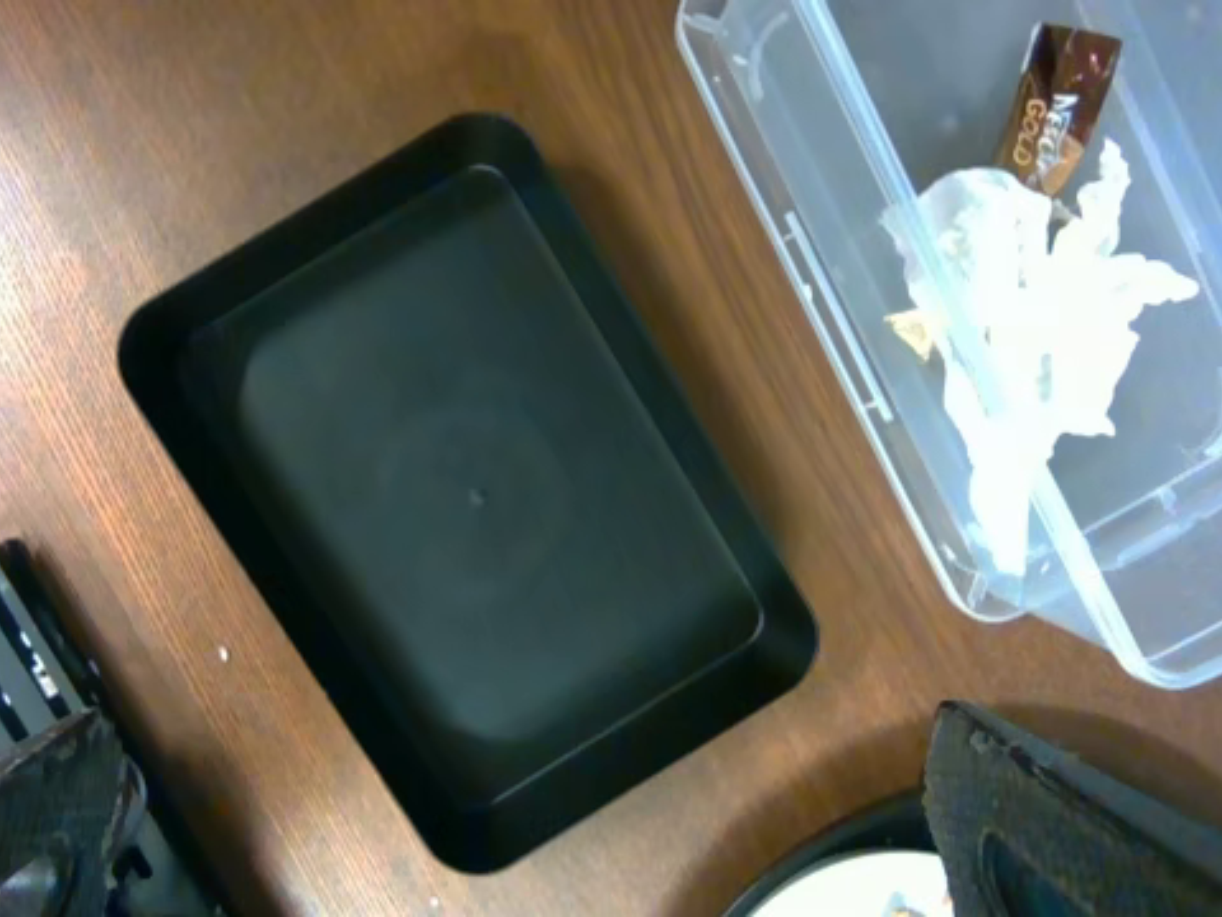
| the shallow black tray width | 198 millimeters |
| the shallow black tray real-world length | 280 millimeters |
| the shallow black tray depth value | 364 millimeters |
